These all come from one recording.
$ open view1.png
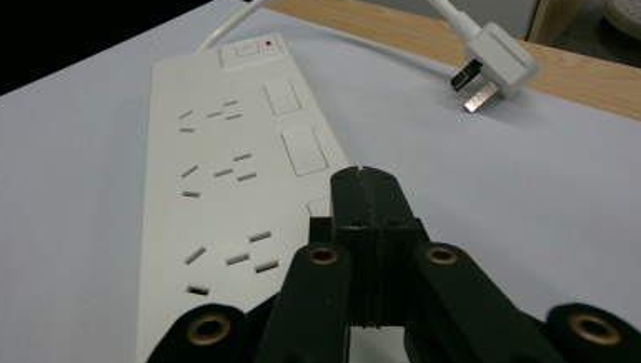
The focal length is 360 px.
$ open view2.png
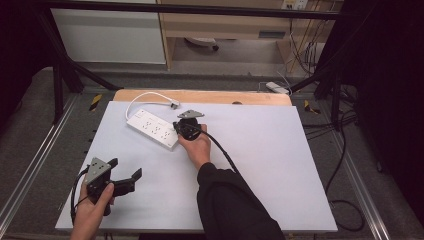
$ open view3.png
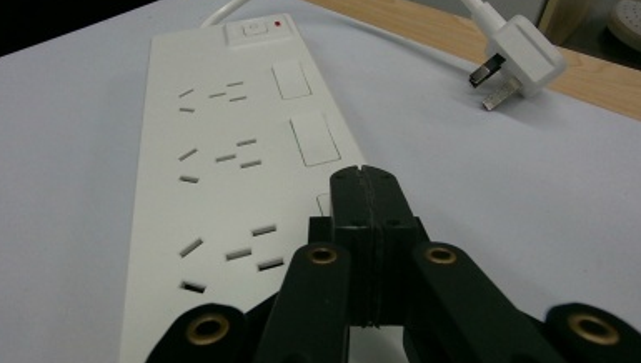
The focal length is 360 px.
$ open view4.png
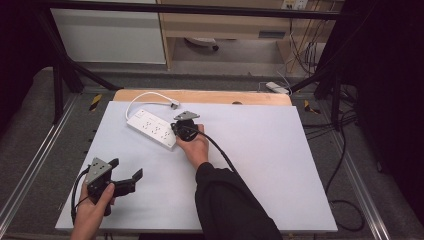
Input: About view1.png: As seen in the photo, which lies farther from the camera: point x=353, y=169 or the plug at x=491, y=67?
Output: plug at x=491, y=67
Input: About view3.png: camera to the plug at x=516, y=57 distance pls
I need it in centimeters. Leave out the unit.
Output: 16.7
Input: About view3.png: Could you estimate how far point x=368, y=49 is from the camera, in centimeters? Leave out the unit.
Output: 23.8
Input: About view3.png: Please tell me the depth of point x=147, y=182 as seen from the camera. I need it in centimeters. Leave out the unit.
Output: 13.5
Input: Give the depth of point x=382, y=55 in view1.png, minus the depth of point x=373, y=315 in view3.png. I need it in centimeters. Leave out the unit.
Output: 17.1
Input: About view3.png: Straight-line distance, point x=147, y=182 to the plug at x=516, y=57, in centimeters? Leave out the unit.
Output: 17.0
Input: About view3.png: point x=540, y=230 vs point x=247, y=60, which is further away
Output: point x=247, y=60
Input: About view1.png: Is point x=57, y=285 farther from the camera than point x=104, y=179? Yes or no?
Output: No.
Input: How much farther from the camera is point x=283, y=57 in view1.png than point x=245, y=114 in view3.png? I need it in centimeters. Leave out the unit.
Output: 5.6
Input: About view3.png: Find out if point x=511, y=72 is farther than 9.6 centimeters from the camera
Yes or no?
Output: Yes.
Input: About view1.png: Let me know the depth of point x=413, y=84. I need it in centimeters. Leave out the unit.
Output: 22.4
